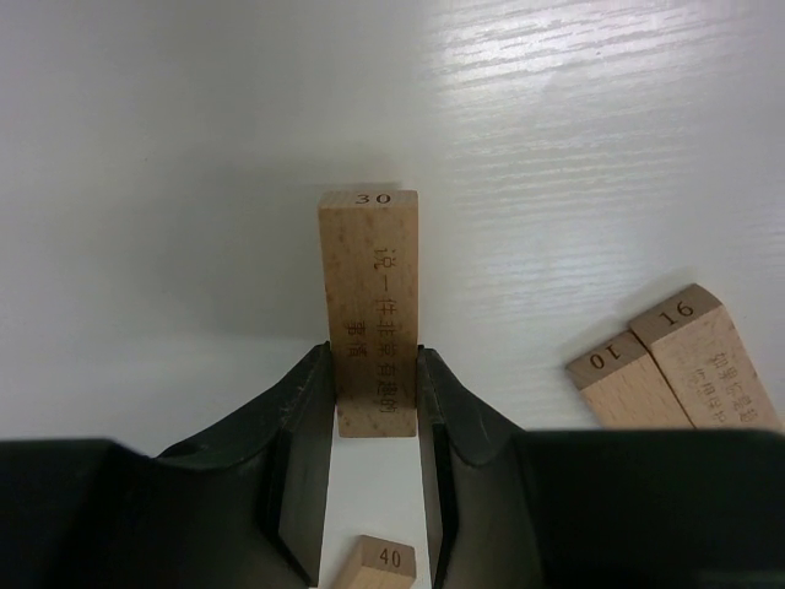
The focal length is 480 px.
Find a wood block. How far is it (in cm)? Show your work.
Position in the image: (366, 227)
Endpoints: (329, 314), (417, 314)
Span in the image = 417 - 329 = 88 px
Real span ~ 2.3 cm
Depth = focal length * real span / span in the image = 480 * 2.3 / 88 = 12.5 cm
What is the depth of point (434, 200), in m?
0.137
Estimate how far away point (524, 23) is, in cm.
11.7
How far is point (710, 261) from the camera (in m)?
0.148
